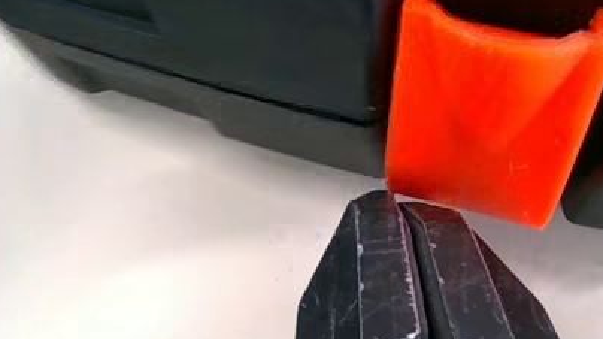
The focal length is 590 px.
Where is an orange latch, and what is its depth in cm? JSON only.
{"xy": [497, 118], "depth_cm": 7.9}
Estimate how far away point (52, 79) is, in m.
0.154
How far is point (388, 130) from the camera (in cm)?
9.3
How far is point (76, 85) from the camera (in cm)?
14.7
